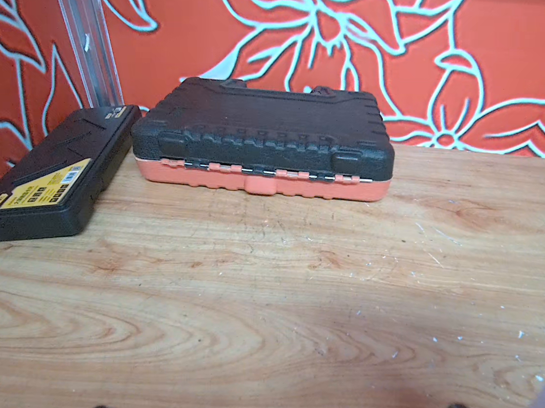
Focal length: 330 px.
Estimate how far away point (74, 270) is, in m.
0.259
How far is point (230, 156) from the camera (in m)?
0.322
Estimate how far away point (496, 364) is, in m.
0.213
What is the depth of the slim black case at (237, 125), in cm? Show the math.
Physical size ≈ 25.2 cm
Endpoints: (145, 117), (389, 140)
Apparent size = √((389 − 145)² + (140 − 117)²) = 245 px
Depth = focal length × physical size ÷ apparent size = 330 × 25.2 ÷ 245 = 33.9 cm
